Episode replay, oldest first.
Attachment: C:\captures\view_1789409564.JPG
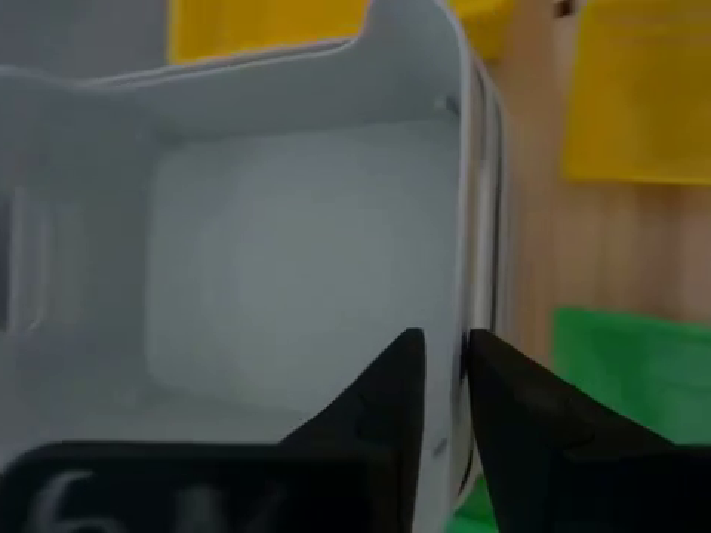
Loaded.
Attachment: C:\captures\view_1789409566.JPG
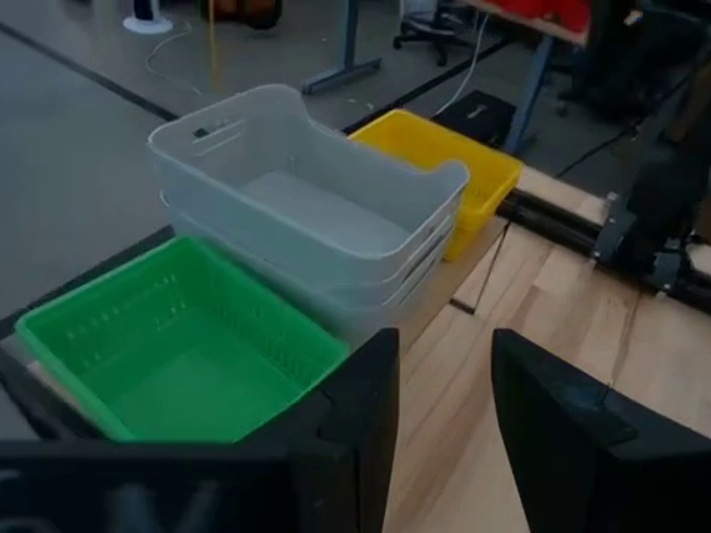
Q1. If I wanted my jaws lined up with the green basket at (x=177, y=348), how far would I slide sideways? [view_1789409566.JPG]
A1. left by 17.3 cm

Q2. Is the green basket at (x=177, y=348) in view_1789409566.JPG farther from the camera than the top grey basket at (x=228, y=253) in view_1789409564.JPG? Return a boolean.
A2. true

